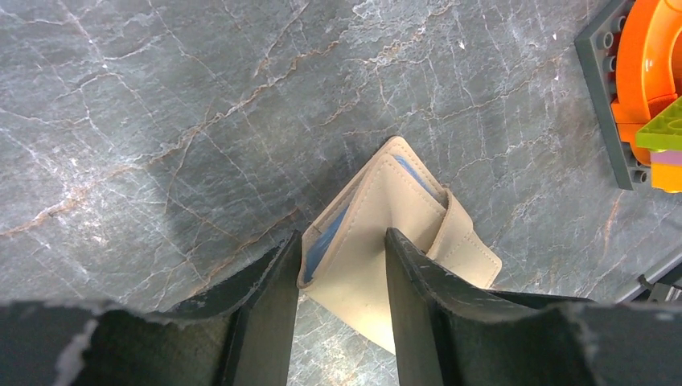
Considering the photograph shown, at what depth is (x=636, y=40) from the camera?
198 millimetres

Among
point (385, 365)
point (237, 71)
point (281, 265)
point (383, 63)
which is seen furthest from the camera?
point (385, 365)

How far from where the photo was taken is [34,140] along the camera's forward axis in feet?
0.352

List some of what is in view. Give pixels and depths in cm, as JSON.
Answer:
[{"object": "card holder", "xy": [378, 217], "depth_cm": 14.5}]

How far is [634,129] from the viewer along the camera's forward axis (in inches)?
8.68

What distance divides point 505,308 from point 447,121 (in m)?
0.127

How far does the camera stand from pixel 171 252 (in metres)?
0.131

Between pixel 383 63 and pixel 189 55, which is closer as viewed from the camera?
pixel 189 55

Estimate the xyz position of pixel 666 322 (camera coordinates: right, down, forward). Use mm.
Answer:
(30, 12, 33)

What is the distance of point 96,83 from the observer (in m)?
0.112

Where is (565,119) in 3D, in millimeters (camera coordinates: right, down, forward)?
(140, -48, 220)

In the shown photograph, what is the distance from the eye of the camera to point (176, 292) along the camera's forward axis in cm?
13.5

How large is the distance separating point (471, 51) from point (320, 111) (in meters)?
0.089

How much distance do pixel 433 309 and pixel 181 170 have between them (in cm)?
10.3

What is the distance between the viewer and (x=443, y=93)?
0.570 feet

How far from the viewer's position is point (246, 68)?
131mm
